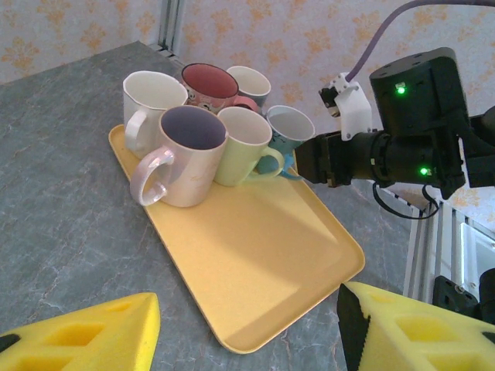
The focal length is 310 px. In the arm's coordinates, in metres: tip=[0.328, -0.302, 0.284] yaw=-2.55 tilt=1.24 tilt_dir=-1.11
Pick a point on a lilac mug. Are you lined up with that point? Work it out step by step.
Lilac mug: pixel (189, 151)
Where the gripper would land, going straight down: below the image
Error right in the image ≈ -0.019 m
Error up in the image ≈ 0.227 m
Image right, in the arm's axes = (cos(yaw), sin(yaw)) = (cos(-2.55), sin(-2.55)) = (-0.830, -0.558)
Image up, in the arm's axes = (-sin(yaw), cos(yaw)) = (0.558, -0.830)
Move = error right * image right + error up * image up = -0.019 * (-0.830, -0.558) + 0.227 * (0.558, -0.830) = (0.142, -0.178) m
Target = tip + move = (0.328, -0.302) + (0.142, -0.178) = (0.470, -0.480) m
Length of the move = sqrt(0.142^2 + (-0.178)^2) = 0.228 m
Lined up (within 0.02 m)? 0.228 >= 0.02, so no
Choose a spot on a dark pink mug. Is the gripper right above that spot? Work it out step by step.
Dark pink mug: pixel (209, 84)
Where the gripper would land, going straight down: below the image
Error right in the image ≈ -0.009 m
Error up in the image ≈ 0.389 m
Image right, in the arm's axes = (cos(yaw), sin(yaw)) = (cos(-2.55), sin(-2.55)) = (-0.830, -0.558)
Image up, in the arm's axes = (-sin(yaw), cos(yaw)) = (0.558, -0.830)
Move = error right * image right + error up * image up = -0.009 * (-0.830, -0.558) + 0.389 * (0.558, -0.830) = (0.225, -0.318) m
Target = tip + move = (0.328, -0.302) + (0.225, -0.318) = (0.553, -0.620) m
Length of the move = sqrt(0.225^2 + (-0.318)^2) = 0.390 m
Lined up (within 0.02 m)? 0.390 >= 0.02, so no
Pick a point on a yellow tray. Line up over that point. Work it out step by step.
Yellow tray: pixel (255, 256)
Where the gripper would land, going straight down: below the image
Error right in the image ≈ 0.101 m
Error up in the image ≈ 0.180 m
Image right, in the arm's axes = (cos(yaw), sin(yaw)) = (cos(-2.55), sin(-2.55)) = (-0.830, -0.558)
Image up, in the arm's axes = (-sin(yaw), cos(yaw)) = (0.558, -0.830)
Move = error right * image right + error up * image up = 0.101 * (-0.830, -0.558) + 0.180 * (0.558, -0.830) = (0.017, -0.206) m
Target = tip + move = (0.328, -0.302) + (0.017, -0.206) = (0.345, -0.508) m
Length of the move = sqrt(0.017^2 + (-0.206)^2) = 0.207 m
Lined up before the move (within 0.02 m)? 0.207 >= 0.02, so no
